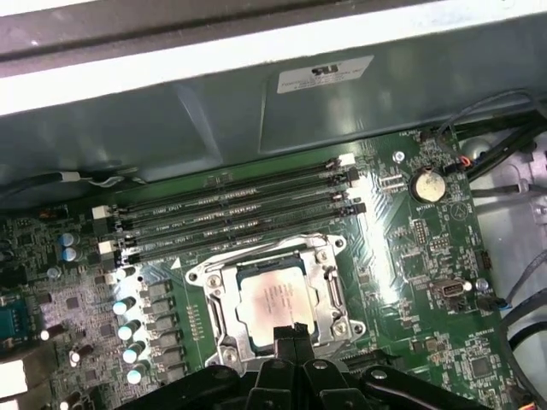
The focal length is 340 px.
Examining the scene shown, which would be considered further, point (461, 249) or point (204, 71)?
point (461, 249)

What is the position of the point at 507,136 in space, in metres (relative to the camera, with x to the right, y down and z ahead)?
(0.172, -0.053, 0.245)

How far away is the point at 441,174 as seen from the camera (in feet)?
0.718

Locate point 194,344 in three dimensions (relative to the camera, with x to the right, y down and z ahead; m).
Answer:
(-0.048, 0.084, 0.208)

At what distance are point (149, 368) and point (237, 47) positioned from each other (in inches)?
7.94

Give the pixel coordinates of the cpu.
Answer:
[275,301]

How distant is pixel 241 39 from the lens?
2.67 inches

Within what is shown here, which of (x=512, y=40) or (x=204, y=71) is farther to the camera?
(x=512, y=40)

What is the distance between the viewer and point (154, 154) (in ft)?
0.538

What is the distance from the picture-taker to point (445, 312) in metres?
0.220

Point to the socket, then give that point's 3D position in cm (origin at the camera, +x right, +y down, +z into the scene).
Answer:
(333, 295), at (3.8, 5.4, 21.0)

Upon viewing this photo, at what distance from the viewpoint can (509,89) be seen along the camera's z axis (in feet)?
0.601

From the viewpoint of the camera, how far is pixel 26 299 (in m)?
0.203

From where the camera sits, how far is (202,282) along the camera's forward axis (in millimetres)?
209

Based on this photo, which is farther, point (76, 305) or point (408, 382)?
point (76, 305)

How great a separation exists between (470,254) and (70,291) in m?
0.257

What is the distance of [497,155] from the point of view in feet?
0.771

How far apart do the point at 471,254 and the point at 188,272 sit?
185 millimetres

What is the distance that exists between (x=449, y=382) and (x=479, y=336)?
0.035m
